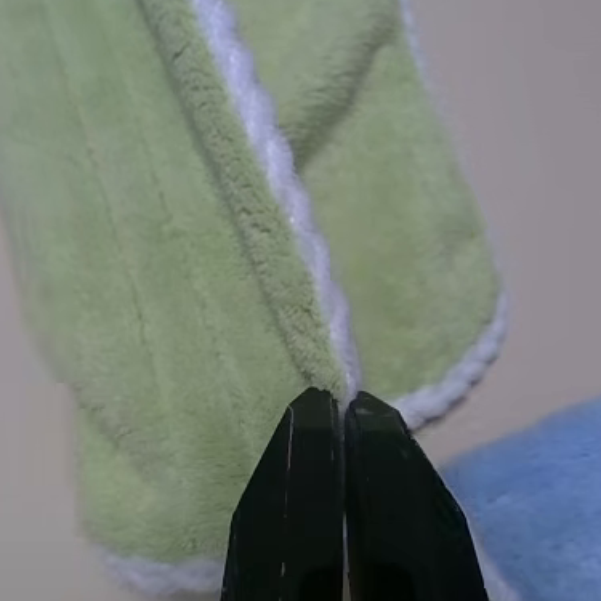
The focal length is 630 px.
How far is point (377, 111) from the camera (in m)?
0.21
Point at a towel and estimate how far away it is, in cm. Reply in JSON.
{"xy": [241, 213], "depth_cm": 15.5}
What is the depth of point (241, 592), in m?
0.08
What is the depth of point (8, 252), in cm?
17.4
